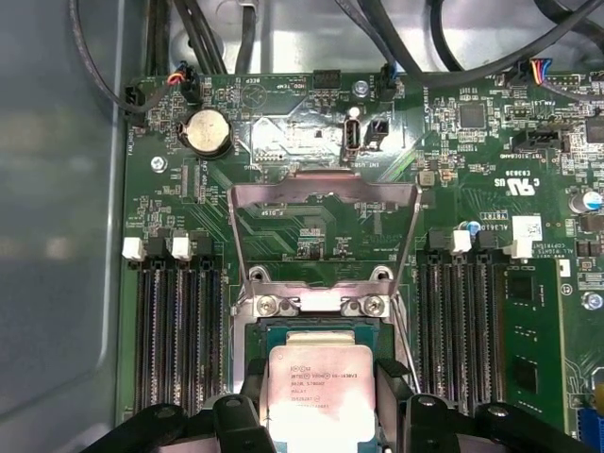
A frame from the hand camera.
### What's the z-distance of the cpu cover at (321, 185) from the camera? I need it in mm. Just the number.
172

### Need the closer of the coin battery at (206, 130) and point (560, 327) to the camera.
point (560, 327)

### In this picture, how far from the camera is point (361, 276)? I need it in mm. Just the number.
167

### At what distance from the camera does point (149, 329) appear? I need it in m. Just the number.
0.165

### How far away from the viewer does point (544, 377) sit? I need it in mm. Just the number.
136

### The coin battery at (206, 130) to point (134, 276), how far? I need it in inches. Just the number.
2.9

